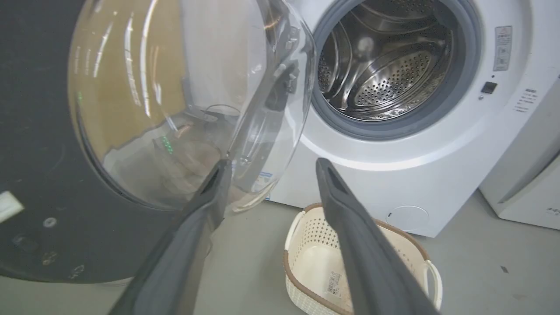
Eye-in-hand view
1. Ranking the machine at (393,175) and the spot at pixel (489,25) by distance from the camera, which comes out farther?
machine at (393,175)
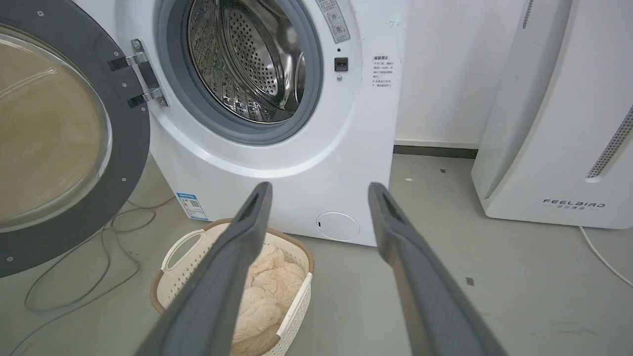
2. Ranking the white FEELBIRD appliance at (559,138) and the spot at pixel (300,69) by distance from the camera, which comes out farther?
spot at pixel (300,69)
